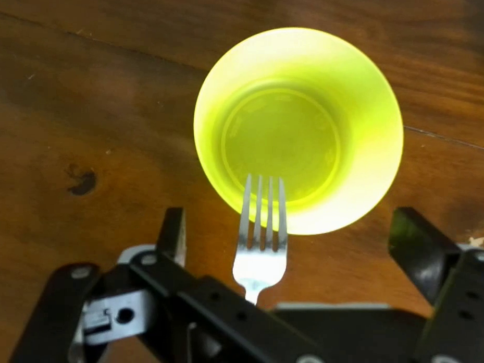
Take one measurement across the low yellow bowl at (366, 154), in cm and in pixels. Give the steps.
Physical size ≈ 12.0 cm
Edges: (200, 88), (397, 171)
Size in the image = √((397 − 200)² + (171 − 88)²) = 214 px
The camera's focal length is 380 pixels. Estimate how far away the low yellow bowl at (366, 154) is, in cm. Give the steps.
Depth = focal length × physical size ÷ size in the image = 380 × 12.0 ÷ 214 = 21.3 cm
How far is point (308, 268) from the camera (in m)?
0.252
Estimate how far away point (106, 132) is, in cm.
25.6
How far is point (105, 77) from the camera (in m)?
0.261
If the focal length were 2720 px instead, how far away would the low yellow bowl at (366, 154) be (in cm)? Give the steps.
Depth = focal length × physical size ÷ size in the image = 2720 × 12.0 ÷ 214 = 152.5 cm
